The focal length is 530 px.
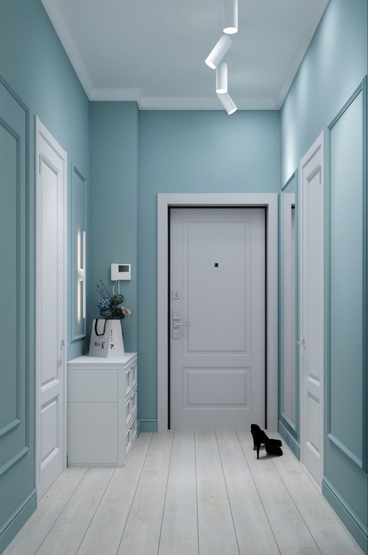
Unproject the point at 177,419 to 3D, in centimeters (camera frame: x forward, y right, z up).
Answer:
(475, -6, -127)

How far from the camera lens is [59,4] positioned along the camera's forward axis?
3.19m

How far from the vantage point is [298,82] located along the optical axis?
3.86 metres

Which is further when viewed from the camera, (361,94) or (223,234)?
(223,234)

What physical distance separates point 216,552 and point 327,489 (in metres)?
0.87

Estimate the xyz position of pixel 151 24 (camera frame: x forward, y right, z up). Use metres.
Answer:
(3.42, -0.21, 1.63)

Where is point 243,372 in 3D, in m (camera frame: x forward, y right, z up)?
(4.76, 0.53, -0.85)

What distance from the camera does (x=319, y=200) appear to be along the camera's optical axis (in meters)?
3.24

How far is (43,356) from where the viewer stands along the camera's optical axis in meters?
3.11

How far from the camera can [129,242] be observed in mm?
4504

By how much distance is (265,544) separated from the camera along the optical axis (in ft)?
8.04

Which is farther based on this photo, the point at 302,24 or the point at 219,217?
the point at 219,217

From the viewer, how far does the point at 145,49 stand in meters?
3.76

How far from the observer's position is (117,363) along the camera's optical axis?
366 centimetres

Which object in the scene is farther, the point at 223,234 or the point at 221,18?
the point at 223,234

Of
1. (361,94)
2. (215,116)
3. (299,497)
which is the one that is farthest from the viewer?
(215,116)

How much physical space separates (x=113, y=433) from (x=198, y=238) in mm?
1938

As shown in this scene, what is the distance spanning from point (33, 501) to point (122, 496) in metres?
0.51

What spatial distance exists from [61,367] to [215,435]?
1.63m

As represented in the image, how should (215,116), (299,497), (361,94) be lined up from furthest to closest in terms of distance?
(215,116) → (299,497) → (361,94)

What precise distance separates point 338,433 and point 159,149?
2947mm

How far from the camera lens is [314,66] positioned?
11.0 ft

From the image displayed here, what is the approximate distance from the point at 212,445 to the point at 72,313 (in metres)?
1.52
